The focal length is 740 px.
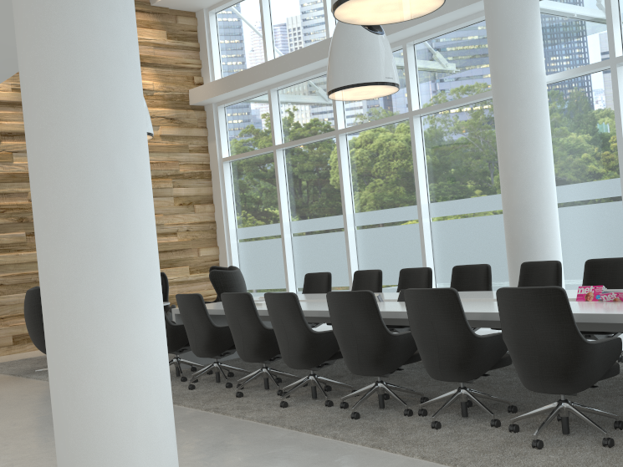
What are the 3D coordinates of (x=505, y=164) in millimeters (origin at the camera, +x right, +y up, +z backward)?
(2380, 840, -9142)

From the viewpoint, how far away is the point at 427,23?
10535 millimetres

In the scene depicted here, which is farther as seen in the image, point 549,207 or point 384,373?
point 549,207

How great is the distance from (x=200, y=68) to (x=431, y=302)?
1087cm

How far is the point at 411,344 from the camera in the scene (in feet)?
18.3

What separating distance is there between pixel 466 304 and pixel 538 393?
0.89m

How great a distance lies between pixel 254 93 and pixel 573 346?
10.4 meters

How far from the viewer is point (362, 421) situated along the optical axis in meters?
5.42

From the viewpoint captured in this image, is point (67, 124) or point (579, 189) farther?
point (579, 189)

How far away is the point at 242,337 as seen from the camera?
22.3ft

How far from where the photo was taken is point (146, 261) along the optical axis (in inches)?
159

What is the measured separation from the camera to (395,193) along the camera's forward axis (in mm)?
11720

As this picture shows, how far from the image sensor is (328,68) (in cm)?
882

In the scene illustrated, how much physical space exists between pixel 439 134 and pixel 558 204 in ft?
7.20

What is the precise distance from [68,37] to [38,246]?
3.66 ft

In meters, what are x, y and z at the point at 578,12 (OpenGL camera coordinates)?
(3.30, 2.73, -9.29)

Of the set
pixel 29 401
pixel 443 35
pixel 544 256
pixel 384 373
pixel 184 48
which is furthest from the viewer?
pixel 184 48

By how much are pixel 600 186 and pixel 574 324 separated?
5.44 meters

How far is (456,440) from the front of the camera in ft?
15.4

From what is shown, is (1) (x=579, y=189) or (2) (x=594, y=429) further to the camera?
(1) (x=579, y=189)

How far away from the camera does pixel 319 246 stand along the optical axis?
13.0 m

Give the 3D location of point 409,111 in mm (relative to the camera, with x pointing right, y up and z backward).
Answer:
(1472, 1835, -11225)

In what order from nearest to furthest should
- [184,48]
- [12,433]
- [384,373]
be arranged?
[384,373]
[12,433]
[184,48]
